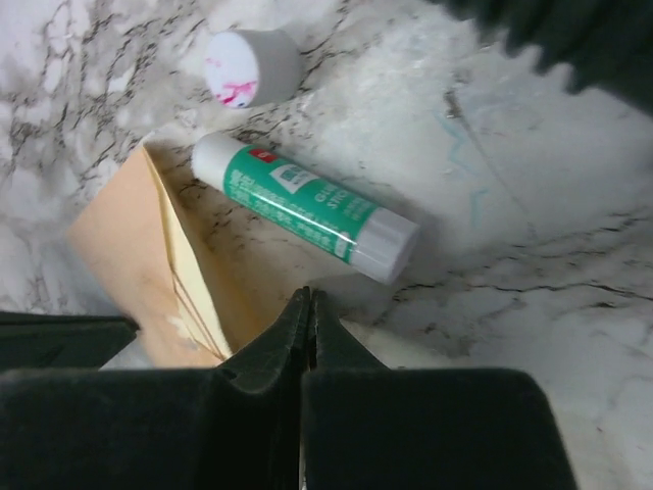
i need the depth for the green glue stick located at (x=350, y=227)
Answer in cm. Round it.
11 centimeters
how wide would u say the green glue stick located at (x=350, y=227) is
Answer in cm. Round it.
2 centimeters
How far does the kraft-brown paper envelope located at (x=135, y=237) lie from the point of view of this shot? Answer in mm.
201 millimeters
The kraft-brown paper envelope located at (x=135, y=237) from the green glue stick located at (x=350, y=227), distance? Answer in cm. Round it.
14 centimeters
